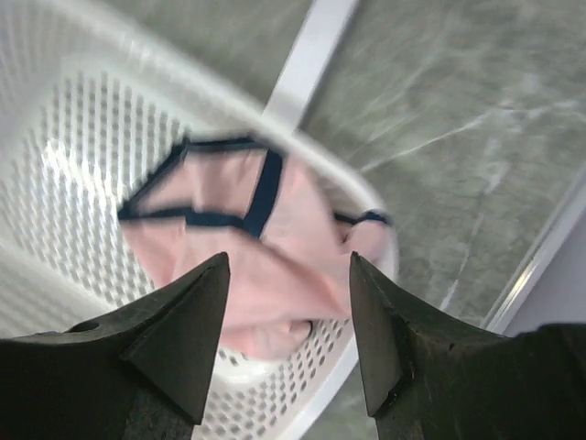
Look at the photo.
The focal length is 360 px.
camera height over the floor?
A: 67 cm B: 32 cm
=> B
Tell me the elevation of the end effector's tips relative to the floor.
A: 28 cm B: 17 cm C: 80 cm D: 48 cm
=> B
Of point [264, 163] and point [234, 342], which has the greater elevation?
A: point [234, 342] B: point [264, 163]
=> B
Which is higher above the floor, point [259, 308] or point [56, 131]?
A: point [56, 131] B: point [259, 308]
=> B
